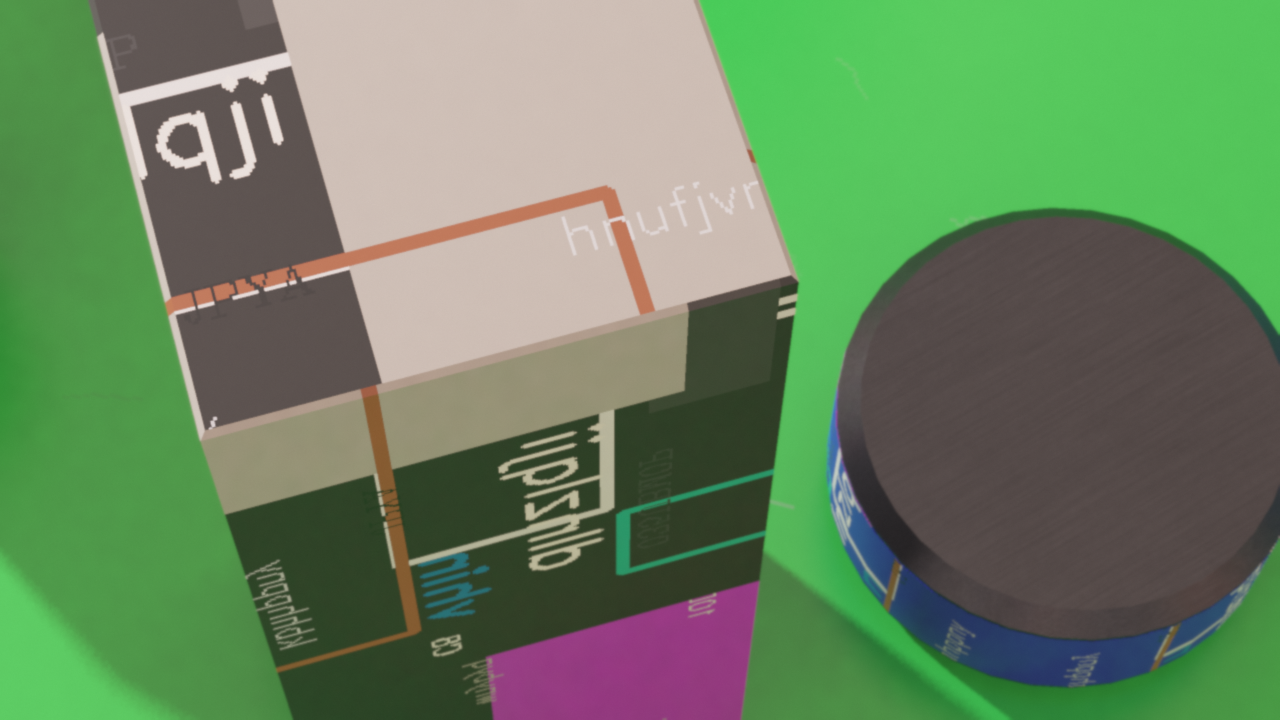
The can seen at (x=1059, y=446) lies at roughly 20.4 in from the camera.
The range from the camera to pixel (x=35, y=617) is 21.2 in.
Of pixel (x=757, y=714) and pixel (x=150, y=183), the one with the larger depth is pixel (x=757, y=714).
The depth of pixel (x=164, y=438) exceeds that of pixel (x=185, y=11) by 7.8 in.
Ranking pixel (x=551, y=6) and pixel (x=134, y=247) by depth, the farther comes out as pixel (x=134, y=247).
As the crow flies, the can seen at (x=1059, y=446) to pixel (x=35, y=617) is 7.5 in.
